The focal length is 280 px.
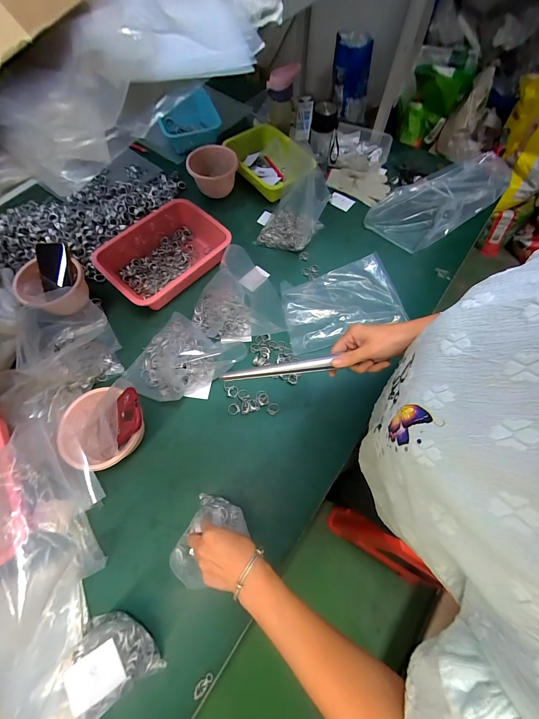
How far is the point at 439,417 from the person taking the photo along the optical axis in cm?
22.2

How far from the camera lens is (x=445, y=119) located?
5.161 ft

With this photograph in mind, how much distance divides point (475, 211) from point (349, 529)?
1.107 metres

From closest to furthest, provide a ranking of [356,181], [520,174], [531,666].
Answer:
[531,666]
[356,181]
[520,174]

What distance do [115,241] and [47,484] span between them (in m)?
0.592

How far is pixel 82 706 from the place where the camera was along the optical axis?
381 millimetres

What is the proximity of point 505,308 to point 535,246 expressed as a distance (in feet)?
6.905

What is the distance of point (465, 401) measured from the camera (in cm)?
21.4

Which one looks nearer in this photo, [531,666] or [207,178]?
[531,666]

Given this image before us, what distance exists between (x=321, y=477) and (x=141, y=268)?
0.703 metres

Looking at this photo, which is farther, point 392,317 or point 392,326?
point 392,317

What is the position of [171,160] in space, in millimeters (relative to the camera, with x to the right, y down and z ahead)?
(-353, -714, 1014)

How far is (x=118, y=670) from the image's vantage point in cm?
39.9

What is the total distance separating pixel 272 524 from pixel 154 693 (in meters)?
0.293

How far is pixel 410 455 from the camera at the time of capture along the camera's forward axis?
0.757 feet

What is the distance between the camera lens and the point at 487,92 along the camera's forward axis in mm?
1433

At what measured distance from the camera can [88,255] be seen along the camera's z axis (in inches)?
30.50

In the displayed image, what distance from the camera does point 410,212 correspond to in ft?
2.718

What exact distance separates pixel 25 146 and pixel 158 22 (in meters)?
0.224

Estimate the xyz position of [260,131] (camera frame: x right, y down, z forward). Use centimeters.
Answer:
(-3.0, -76.3, 95.0)

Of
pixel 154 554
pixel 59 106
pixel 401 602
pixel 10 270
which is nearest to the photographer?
pixel 59 106

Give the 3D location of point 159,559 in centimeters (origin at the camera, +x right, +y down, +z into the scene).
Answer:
(-20.3, 36.9, 52.3)

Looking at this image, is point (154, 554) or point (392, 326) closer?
point (392, 326)
